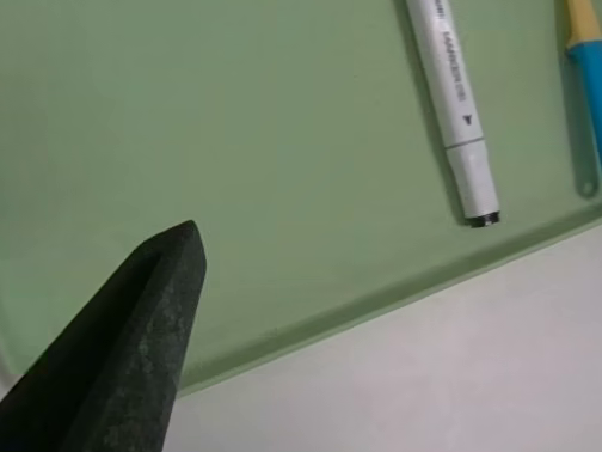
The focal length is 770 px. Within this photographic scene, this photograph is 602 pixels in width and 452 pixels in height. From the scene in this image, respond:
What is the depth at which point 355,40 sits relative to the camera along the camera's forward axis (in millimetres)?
327

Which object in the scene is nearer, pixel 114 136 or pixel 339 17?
pixel 114 136

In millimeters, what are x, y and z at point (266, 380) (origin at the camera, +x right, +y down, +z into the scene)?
(-13, 63, 316)

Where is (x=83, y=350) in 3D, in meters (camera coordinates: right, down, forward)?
(-0.026, 0.015, 0.098)

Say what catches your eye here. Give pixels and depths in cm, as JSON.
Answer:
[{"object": "marker", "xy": [438, 44], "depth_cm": 32.0}]

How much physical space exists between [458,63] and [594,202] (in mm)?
99

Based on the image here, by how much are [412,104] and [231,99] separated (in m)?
0.077

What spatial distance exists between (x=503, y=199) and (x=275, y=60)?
117 mm

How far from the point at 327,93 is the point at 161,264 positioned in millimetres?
220

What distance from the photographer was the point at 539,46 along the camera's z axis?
34.9 centimetres

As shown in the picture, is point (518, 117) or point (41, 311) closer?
point (41, 311)

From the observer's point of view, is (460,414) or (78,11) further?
(460,414)

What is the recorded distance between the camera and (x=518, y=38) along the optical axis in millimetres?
346

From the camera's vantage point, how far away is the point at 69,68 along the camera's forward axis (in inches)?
11.82

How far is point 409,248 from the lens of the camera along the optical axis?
0.330 metres

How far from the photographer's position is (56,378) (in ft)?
0.306

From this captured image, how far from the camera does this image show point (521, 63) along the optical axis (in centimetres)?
34.6

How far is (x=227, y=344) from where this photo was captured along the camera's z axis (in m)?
0.311
